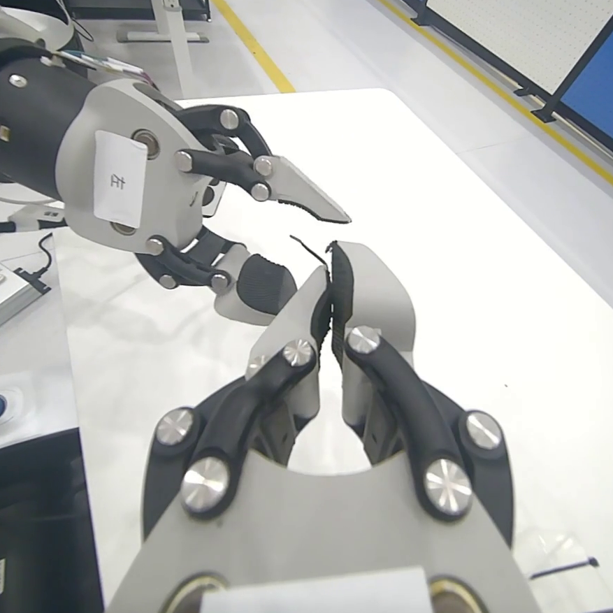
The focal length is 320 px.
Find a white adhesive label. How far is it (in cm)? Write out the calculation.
Pixel: (119, 172)
Edge pixels: (118, 222), (121, 136)
Size in pixels = √((121 − 118)² + (222 − 136)²) = 86 px
Physical size ≈ 3.7 cm
Depth = focal length × physical size / size in pixels = 320 × 3.7 / 86 = 13.8 cm
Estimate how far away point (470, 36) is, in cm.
232.3
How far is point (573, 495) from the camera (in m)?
0.285
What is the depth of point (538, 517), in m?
0.269
